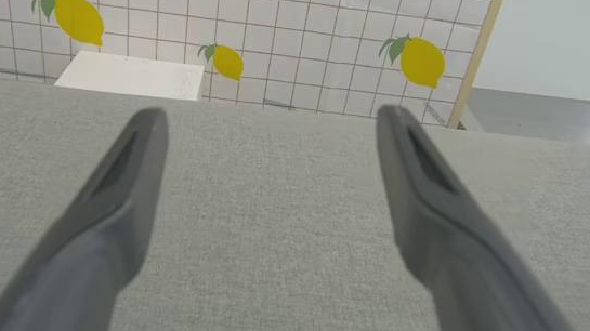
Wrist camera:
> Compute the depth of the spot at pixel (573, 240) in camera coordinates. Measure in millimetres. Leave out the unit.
329
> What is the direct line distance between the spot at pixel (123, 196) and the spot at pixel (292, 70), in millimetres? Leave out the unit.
849
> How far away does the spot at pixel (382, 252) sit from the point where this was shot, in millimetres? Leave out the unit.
290
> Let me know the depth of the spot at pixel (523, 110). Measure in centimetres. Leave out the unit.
118.9
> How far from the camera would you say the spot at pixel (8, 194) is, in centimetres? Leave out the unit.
27.6
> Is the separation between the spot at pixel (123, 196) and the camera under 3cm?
nope
